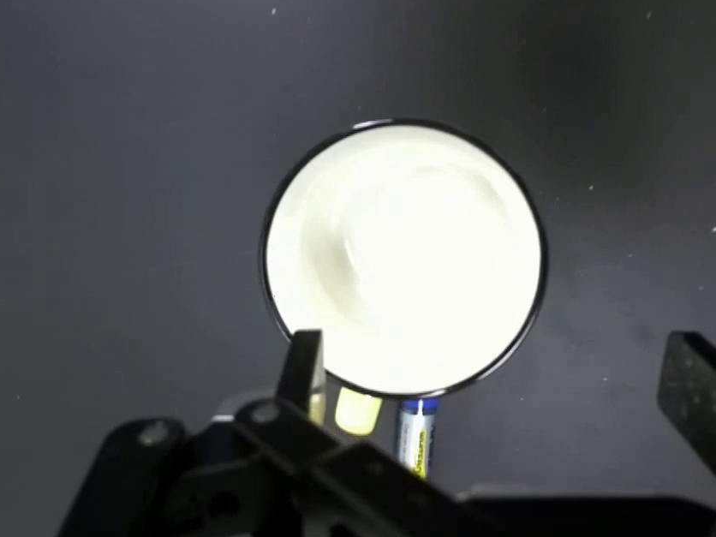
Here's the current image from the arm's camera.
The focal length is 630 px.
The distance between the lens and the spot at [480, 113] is 27 cm.
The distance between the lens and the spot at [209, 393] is 32 cm.
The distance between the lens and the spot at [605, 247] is 28 cm.
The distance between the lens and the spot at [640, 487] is 30 cm.
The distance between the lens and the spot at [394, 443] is 31 cm.
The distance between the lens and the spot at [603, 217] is 27 cm.
